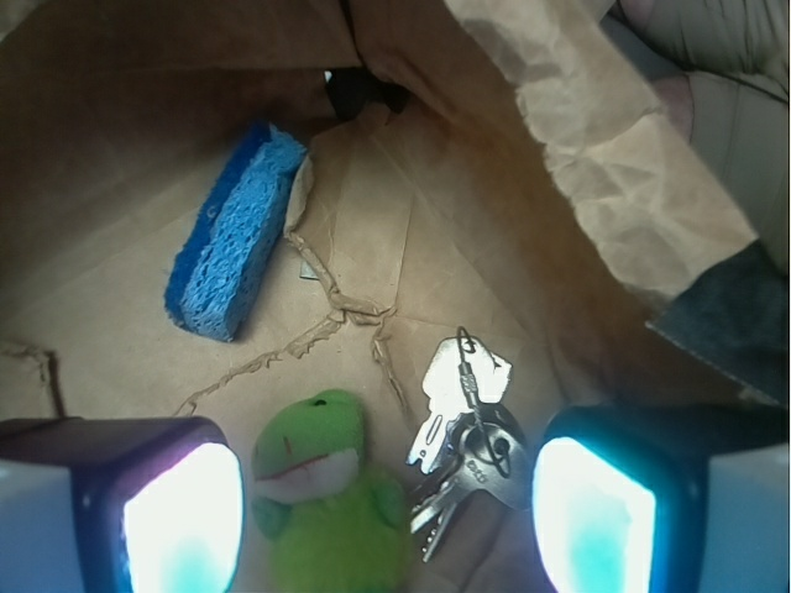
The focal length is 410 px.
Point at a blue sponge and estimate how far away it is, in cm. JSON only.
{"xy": [232, 235], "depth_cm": 12.7}
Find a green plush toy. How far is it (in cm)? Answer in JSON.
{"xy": [326, 494], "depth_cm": 11.4}
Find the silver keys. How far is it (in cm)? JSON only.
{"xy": [466, 431], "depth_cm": 14.8}
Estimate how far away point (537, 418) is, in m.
0.154
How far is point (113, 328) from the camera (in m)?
0.139
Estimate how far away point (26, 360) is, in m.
0.131
